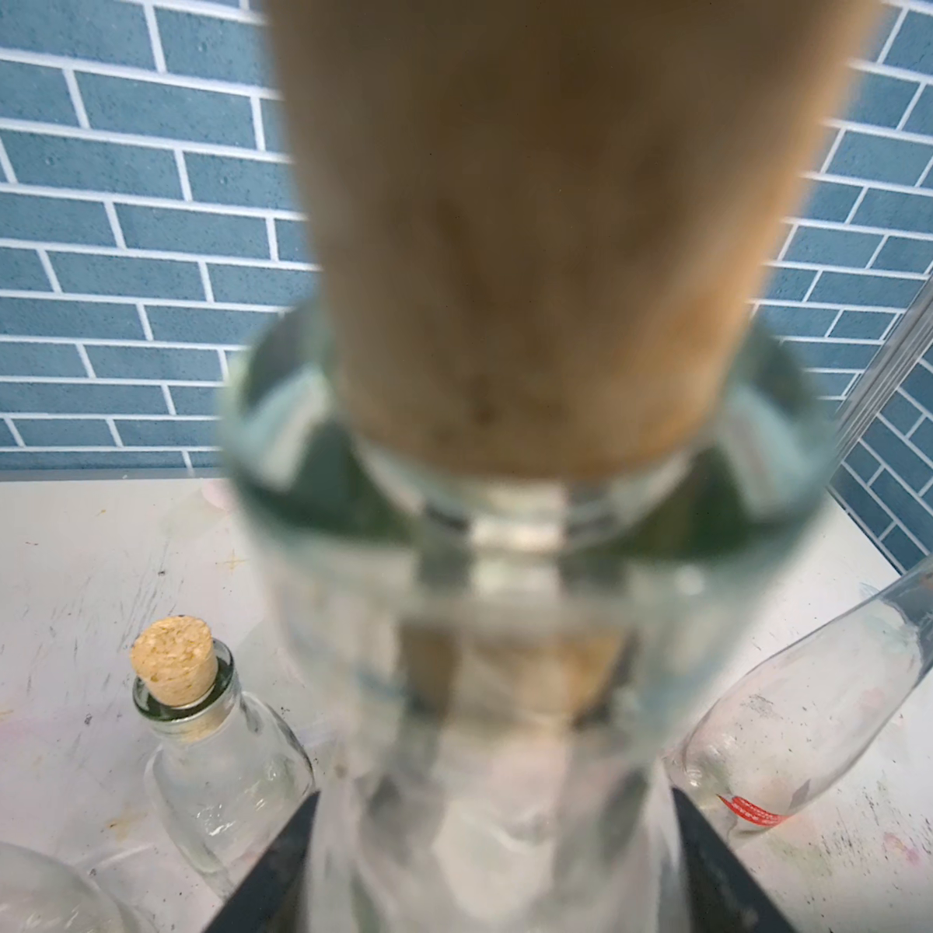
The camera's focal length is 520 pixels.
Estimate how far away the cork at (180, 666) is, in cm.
16.0
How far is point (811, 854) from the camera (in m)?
0.414
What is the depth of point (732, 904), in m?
0.065
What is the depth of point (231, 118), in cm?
39.7
